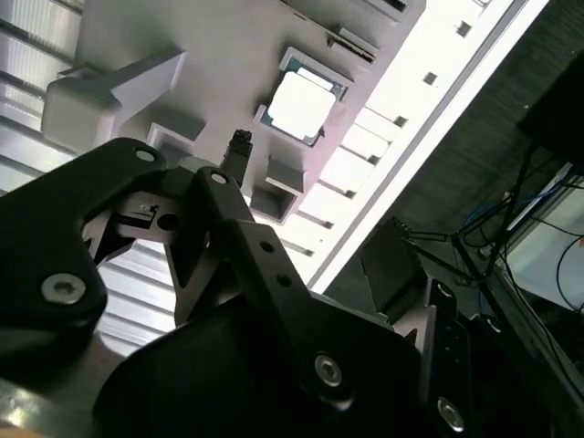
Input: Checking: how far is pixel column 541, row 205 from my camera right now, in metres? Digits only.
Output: 1.135
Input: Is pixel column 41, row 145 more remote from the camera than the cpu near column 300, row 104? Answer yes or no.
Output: yes
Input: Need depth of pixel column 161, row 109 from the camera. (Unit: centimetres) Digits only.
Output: 29.8
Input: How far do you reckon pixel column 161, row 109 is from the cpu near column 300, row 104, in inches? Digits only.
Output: 4.6
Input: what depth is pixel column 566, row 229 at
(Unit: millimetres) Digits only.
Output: 1176
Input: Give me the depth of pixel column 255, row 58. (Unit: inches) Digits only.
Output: 10.9
